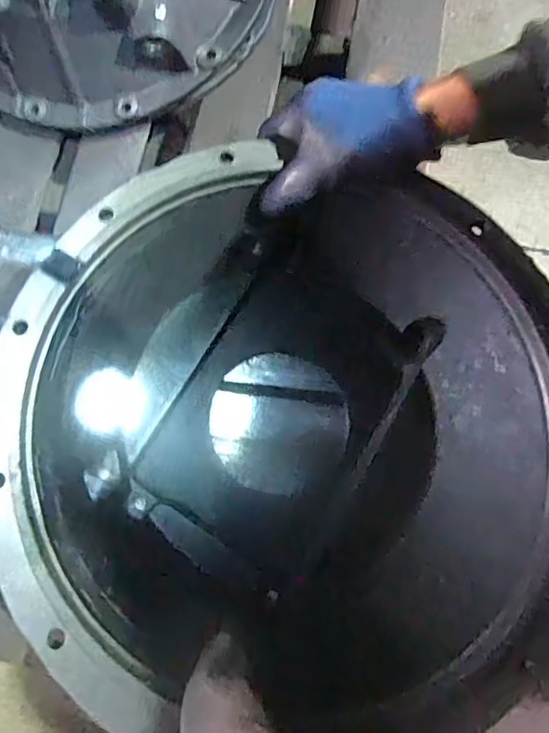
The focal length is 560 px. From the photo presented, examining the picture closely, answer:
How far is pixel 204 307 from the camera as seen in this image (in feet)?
1.547

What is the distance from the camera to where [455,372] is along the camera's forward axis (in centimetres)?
45.5

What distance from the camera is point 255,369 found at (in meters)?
0.504

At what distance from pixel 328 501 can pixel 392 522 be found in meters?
0.051

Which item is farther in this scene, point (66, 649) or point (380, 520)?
point (380, 520)

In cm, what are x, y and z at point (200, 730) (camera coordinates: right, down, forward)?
(-4.2, 19.0, 33.3)

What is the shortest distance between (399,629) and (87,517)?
0.229 m

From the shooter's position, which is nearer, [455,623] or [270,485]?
[455,623]

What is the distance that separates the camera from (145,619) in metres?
0.389

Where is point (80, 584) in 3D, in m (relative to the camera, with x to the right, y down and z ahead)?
(-0.123, 0.134, 0.373)

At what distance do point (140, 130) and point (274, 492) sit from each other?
39.3 cm

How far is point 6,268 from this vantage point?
502 millimetres

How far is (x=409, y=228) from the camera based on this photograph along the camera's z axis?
0.419 meters

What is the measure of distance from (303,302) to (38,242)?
25.7 centimetres

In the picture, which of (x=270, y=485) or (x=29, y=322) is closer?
(x=29, y=322)

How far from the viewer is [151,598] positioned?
403 mm

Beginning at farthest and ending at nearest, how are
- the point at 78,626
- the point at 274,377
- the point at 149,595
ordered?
the point at 274,377 → the point at 149,595 → the point at 78,626

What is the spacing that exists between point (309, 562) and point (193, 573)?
0.089 metres

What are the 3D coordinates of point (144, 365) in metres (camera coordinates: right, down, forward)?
(-0.108, -0.003, 0.462)

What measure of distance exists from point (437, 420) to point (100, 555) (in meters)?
0.269

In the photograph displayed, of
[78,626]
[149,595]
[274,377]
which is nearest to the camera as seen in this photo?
[78,626]

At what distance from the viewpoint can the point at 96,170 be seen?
57.2cm

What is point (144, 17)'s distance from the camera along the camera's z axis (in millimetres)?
450
